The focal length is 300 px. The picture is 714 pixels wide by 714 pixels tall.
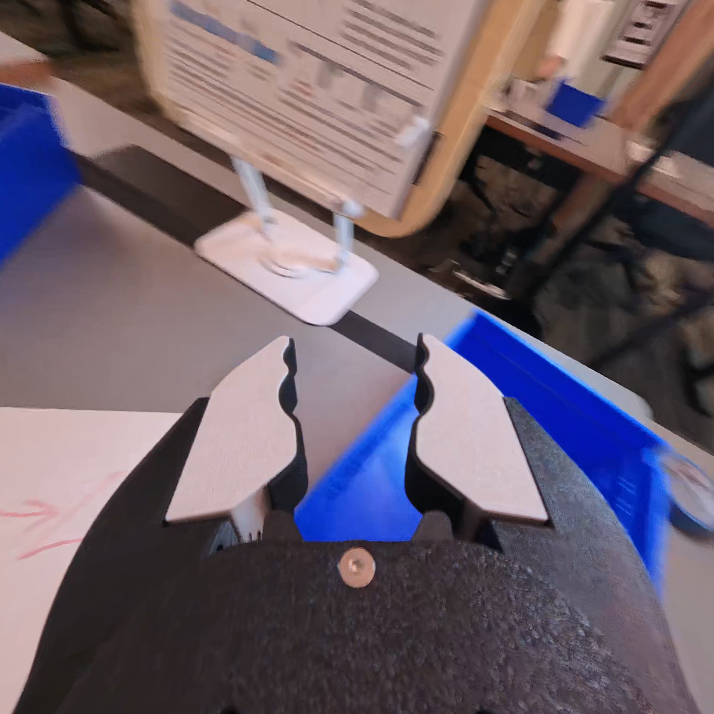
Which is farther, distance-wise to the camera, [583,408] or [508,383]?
[508,383]

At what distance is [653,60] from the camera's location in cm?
154.0

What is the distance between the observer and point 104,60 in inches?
90.69

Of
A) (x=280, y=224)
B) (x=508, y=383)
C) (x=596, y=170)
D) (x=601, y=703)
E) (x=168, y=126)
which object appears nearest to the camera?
(x=601, y=703)

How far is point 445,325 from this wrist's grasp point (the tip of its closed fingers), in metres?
0.339

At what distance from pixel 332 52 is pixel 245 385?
11.56 inches

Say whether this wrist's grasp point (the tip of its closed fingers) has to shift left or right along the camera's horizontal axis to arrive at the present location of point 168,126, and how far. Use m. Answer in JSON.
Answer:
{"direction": "left", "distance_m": 1.237}

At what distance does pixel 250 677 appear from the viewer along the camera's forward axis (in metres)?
0.039

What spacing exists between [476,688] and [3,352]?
0.447 meters

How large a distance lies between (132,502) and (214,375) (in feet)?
0.947

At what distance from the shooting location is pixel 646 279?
211.6 centimetres

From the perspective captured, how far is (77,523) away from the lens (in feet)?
0.775

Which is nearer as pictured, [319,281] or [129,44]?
[319,281]

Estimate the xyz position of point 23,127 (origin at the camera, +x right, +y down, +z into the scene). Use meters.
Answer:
(-0.383, -0.263, 0.344)

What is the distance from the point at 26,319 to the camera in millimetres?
318

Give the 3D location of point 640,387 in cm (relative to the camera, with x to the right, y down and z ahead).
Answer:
(149.5, 16.0, 158.1)

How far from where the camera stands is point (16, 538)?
0.224m

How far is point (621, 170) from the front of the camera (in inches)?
43.50

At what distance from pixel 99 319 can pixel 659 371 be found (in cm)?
241.5

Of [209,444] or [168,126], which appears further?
[168,126]

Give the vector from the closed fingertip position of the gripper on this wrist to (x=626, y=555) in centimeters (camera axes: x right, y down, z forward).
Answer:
(4.9, 4.4, -9.0)

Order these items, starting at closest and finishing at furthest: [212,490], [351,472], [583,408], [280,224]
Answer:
[212,490], [351,472], [583,408], [280,224]

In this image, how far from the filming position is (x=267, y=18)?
0.248m

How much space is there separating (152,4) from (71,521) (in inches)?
18.17

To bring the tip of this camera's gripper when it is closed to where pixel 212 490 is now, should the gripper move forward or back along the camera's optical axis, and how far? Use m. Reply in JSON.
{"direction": "back", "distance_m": 0.079}

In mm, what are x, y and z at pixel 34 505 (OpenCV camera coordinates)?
(-254, 117, 236)

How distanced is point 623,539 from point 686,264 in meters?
3.734
